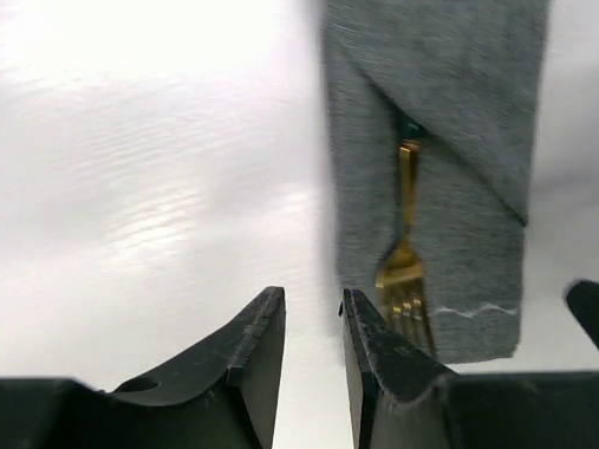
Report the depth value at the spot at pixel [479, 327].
about 218mm
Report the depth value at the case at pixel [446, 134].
about 174mm
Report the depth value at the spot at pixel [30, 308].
about 236mm
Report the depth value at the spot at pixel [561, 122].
about 202mm
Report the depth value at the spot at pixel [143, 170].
about 208mm
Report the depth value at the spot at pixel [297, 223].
about 220mm
